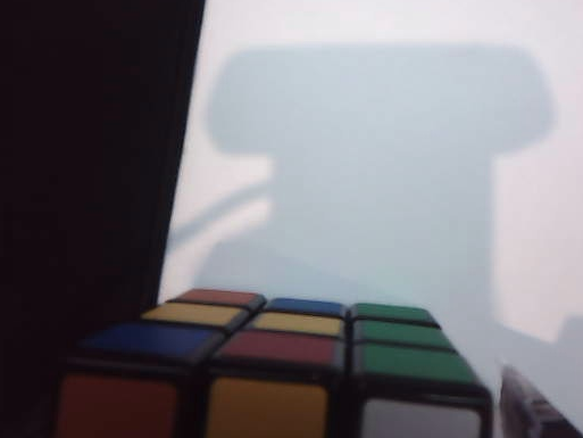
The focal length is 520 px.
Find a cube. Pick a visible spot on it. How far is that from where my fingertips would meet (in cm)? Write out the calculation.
Where the fingertips would meet: at (298, 365), depth ≈ 9.6 cm
Cube: at (275, 381), depth ≈ 7.4 cm
Forward = object depth − fingertip depth = 7.4 − 9.6 = -2.2 cm
Right of the fingertips ≈ -0.1 cm
Down from the fingertips ≈ -0.6 cm
Distance = √(forward² + right² + down²) = √((-2.2)² + (-0.1)² + (-0.6)²) = 2.3 cm
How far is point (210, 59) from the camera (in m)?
0.134
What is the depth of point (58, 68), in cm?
13.2
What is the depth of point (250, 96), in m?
0.133
